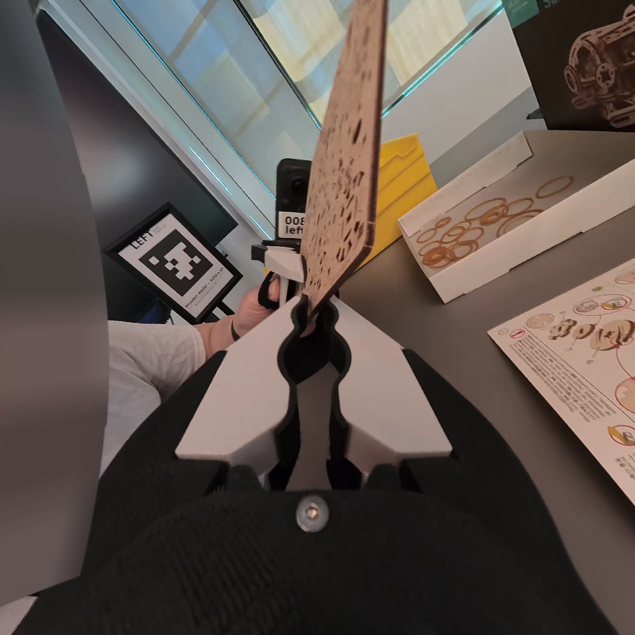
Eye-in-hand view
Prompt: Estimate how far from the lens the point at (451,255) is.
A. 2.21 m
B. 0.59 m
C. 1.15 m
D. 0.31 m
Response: D. 0.31 m

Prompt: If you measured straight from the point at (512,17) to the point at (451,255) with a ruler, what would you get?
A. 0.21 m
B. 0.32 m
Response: A. 0.21 m

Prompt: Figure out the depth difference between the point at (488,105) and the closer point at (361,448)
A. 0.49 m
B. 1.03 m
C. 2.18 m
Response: C. 2.18 m

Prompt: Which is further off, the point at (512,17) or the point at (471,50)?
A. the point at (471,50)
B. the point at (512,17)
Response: A. the point at (471,50)

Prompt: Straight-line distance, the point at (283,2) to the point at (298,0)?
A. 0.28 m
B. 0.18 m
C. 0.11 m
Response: C. 0.11 m

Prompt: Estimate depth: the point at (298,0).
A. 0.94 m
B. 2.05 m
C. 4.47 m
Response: B. 2.05 m

